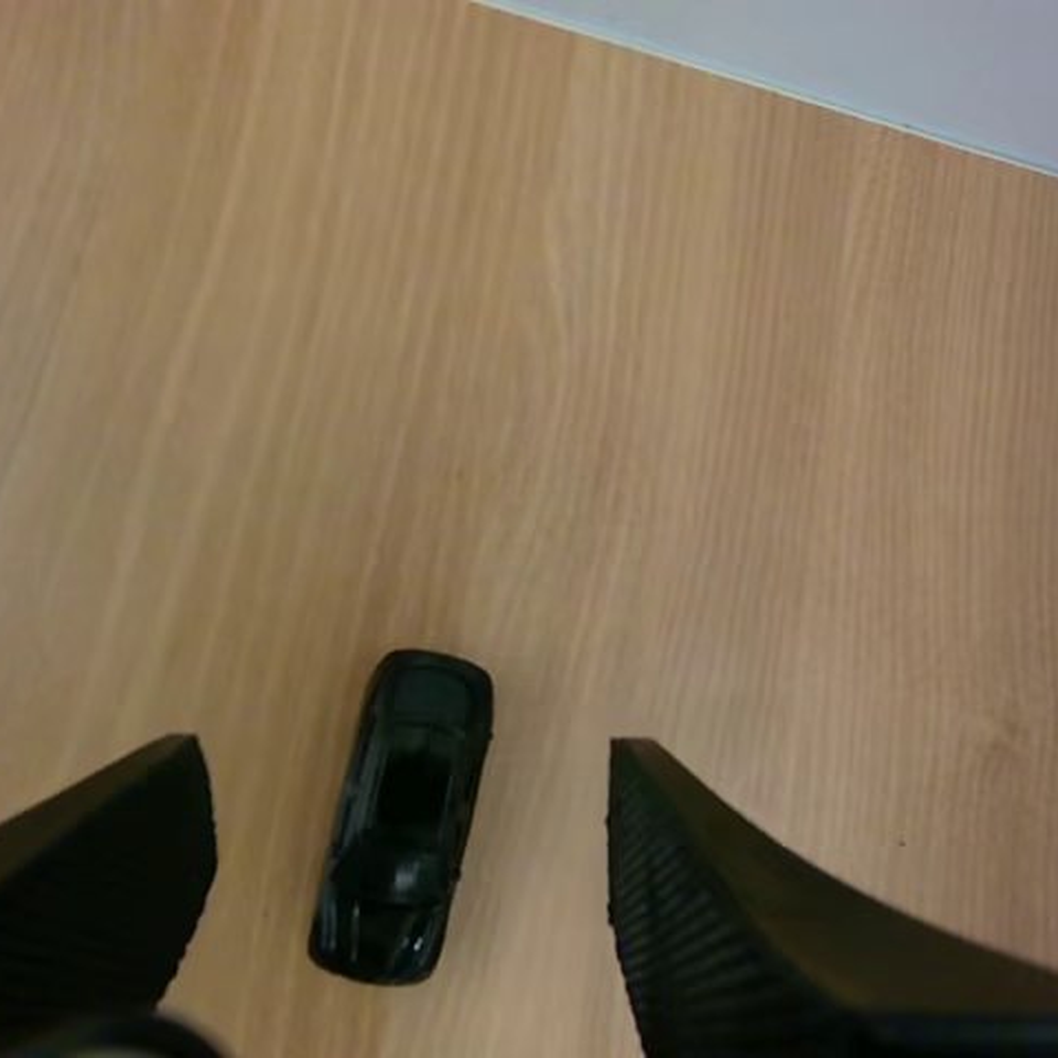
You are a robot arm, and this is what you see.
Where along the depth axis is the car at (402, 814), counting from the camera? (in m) 0.168
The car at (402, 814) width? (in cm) 2.7
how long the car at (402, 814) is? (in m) 0.066
